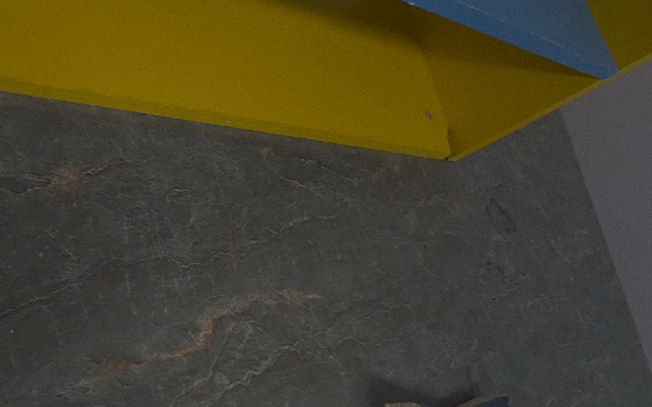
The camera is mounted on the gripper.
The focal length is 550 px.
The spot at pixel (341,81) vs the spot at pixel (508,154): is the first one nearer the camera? Yes
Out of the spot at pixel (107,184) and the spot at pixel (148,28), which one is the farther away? The spot at pixel (148,28)
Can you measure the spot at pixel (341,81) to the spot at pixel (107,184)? ~245 mm
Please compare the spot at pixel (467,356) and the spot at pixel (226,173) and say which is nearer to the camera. The spot at pixel (226,173)
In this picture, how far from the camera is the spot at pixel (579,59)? ~462 mm
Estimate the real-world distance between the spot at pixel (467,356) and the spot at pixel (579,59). ~220 mm
